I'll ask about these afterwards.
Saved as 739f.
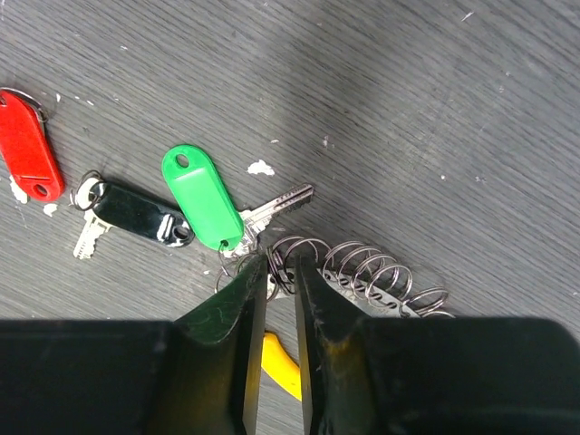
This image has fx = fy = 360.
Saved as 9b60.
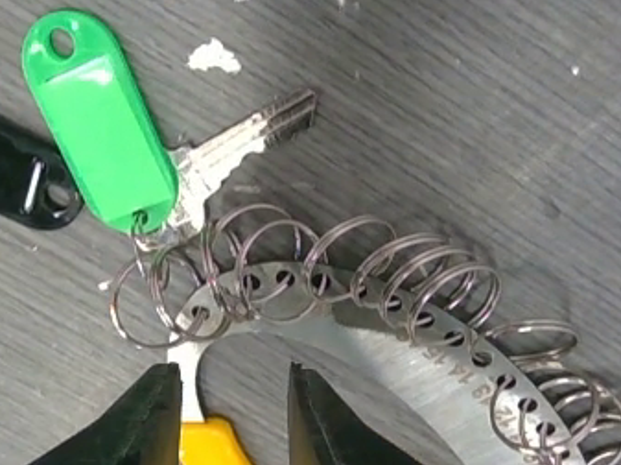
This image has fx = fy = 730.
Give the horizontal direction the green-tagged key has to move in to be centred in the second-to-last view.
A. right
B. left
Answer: A
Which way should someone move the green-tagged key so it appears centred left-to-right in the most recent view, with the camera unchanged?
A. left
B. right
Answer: B
